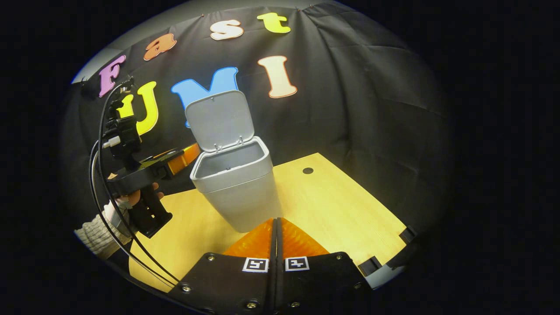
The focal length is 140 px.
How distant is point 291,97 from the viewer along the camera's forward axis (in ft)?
2.307

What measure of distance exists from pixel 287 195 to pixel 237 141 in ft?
1.061

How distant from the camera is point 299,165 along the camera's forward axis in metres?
0.779

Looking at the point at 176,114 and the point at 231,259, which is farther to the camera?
the point at 176,114

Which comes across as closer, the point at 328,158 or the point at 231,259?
the point at 231,259

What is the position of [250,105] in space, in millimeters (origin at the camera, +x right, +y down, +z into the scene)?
(-140, -327, 662)

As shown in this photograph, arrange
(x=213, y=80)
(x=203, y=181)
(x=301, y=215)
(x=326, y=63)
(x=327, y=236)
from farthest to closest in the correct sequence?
1. (x=326, y=63)
2. (x=213, y=80)
3. (x=301, y=215)
4. (x=327, y=236)
5. (x=203, y=181)

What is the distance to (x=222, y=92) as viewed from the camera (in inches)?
13.95

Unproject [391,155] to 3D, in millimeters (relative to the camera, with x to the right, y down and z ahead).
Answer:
(680, -35, 631)

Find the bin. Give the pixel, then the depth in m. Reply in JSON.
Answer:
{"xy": [238, 192], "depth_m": 0.322}

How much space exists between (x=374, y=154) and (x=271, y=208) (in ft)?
2.440

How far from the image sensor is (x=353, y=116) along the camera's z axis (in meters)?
0.736

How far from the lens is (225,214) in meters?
0.353

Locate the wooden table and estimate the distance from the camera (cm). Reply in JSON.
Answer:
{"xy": [345, 209], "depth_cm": 44.2}

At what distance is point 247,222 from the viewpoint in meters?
0.383

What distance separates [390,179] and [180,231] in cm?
119.7

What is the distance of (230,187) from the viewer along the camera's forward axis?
30.8 cm

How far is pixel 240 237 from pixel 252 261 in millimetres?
427

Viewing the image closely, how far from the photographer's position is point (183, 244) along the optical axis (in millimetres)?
357
